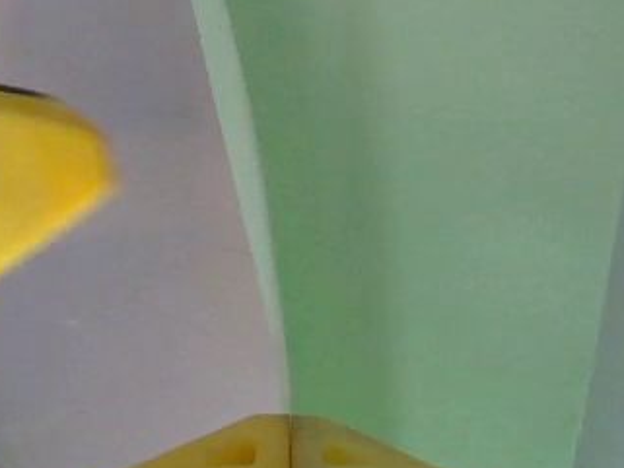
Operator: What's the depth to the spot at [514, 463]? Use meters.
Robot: about 0.149 meters
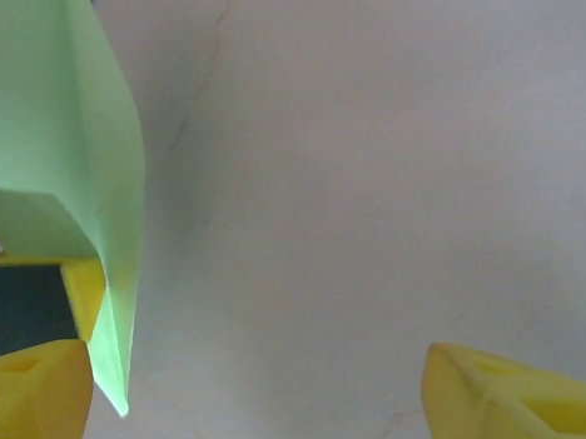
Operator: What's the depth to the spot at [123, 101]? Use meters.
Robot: about 0.188 meters
